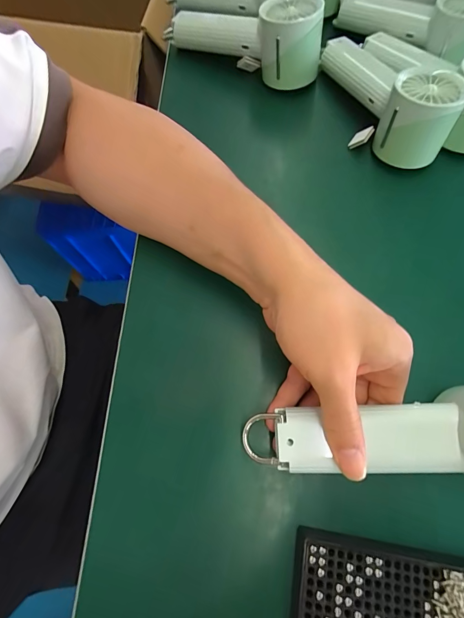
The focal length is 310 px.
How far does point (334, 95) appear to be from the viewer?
34.6 cm

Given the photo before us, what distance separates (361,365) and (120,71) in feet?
1.570

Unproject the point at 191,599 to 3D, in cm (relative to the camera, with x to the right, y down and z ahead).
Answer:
(-3.1, 23.1, 24.7)

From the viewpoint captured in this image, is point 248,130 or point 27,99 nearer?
point 27,99

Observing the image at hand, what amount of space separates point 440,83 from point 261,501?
0.373 meters

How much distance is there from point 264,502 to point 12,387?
0.247 meters

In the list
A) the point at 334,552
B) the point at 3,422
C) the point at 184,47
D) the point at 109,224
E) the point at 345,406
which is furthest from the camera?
the point at 109,224

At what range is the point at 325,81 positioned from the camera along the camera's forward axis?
351 millimetres

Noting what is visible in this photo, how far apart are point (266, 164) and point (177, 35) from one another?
0.176m

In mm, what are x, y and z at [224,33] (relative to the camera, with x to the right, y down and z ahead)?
(-7, -304, 352)

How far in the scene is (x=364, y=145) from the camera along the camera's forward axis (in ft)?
1.032

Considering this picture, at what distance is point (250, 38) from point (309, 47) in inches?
2.46

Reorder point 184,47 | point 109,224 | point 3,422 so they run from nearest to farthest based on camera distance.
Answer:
point 3,422 < point 184,47 < point 109,224

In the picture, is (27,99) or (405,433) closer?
(405,433)

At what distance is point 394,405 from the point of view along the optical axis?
204mm

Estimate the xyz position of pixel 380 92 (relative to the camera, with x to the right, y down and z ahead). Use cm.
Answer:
(14.5, -21.0, 30.3)

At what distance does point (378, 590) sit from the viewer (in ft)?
0.624

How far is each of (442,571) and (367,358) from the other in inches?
5.80

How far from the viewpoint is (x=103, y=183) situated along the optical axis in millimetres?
265

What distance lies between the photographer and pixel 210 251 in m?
0.227

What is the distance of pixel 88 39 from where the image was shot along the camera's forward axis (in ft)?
1.413

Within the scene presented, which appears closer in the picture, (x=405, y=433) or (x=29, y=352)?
(x=405, y=433)

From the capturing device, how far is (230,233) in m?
0.213
